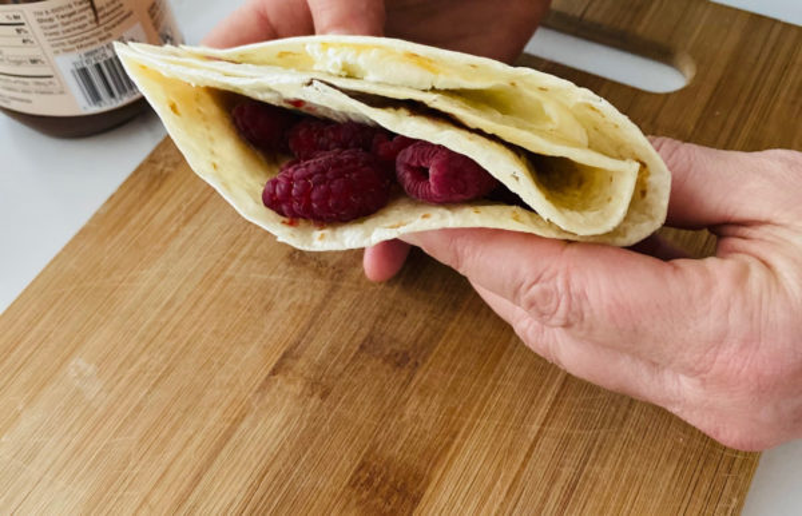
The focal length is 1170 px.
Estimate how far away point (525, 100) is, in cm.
26.3
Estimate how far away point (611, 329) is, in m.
0.266
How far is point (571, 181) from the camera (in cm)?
27.5
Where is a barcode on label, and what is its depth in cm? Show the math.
Position in the image: (103, 82)
Endpoints: (71, 72), (135, 92)
Apparent size = sqrt((135 - 71)^2 + (92 - 72)^2) = 67 px
Real size ≈ 2.0 cm
Distance from the camera = focal length * real size / apparent size = 1170 * 2.0 / 67 = 34.9 cm
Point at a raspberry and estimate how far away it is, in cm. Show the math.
Position in the image: (329, 187)
Endpoints: (262, 195), (390, 181)
Apparent size = sqrt((390 - 262)^2 + (195 - 181)^2) = 129 px
Real size ≈ 3.0 cm
Distance from the camera = focal length * real size / apparent size = 1170 * 3.0 / 129 = 27.2 cm
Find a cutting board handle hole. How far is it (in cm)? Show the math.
Position in the image: (611, 54)
Endpoints: (535, 34), (693, 76)
Apparent size = sqrt((693 - 535)^2 + (76 - 34)^2) = 163 px
Real size ≈ 5.5 cm
Distance from the camera = focal length * real size / apparent size = 1170 * 5.5 / 163 = 39.5 cm
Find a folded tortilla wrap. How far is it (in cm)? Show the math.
Position in the image: (417, 104)
Endpoints: (137, 84), (666, 181)
Apparent size = sqrt((666 - 137)^2 + (181 - 84)^2) = 538 px
Real size ≈ 12.1 cm
Distance from the camera = focal length * real size / apparent size = 1170 * 12.1 / 538 = 26.3 cm
